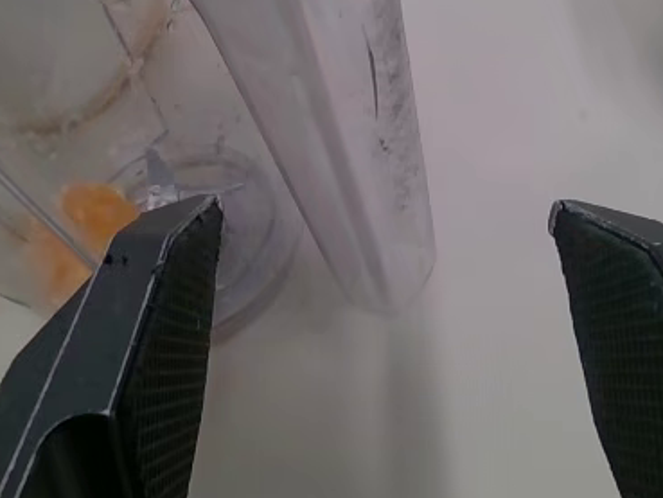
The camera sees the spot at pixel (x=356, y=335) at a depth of 229 millimeters.
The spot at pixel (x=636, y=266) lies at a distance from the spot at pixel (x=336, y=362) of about 153 millimeters.
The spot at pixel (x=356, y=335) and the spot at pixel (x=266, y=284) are 37 millimeters apart.
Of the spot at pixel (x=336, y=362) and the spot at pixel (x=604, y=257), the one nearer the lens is the spot at pixel (x=604, y=257).
